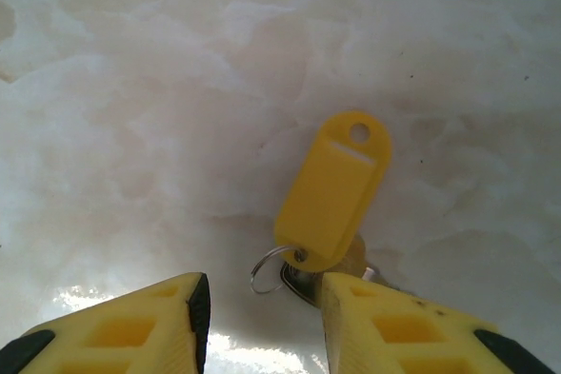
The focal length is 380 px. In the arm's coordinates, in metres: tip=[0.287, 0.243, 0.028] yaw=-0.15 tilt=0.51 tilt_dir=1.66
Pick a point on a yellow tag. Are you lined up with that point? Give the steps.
Yellow tag: at (330, 195)
Where the gripper would land: (272, 270)
Offset right in the image ≈ 0.017 m
Offset up in the image ≈ 0.023 m
Image right, in the arm's axes = (cos(yaw), sin(yaw)) = (cos(-0.15), sin(-0.15)) = (0.989, -0.149)
Image up, in the arm's axes = (-sin(yaw), cos(yaw)) = (0.149, 0.989)
Move = offset right × image right + offset up × image up = 0.017 × (0.989, -0.149) + 0.023 × (0.149, 0.989) = (0.020, 0.020) m
New position = tip + move = (0.287, 0.243) + (0.020, 0.020) = (0.307, 0.263) m
Distance to move = √(0.020² + 0.020²) = 0.028 m
Lined up (within 0.02 m)? 0.028 ≥ 0.02, so no
